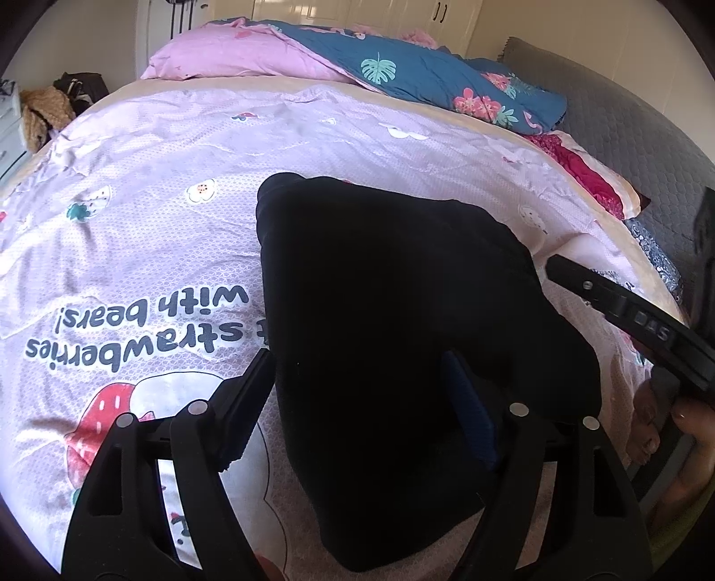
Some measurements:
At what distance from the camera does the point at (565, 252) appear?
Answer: 12 inches
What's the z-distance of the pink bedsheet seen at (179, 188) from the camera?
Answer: 9 inches
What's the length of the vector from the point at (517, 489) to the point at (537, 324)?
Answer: 5 inches
